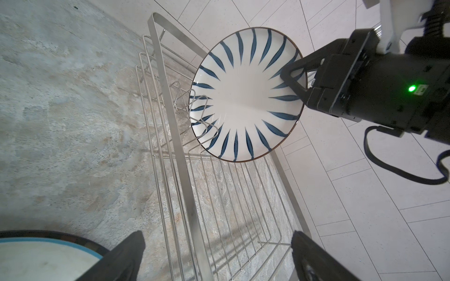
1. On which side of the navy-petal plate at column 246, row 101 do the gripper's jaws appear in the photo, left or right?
left
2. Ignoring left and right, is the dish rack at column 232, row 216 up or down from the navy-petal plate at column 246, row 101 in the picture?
down
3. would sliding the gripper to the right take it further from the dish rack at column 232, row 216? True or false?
False
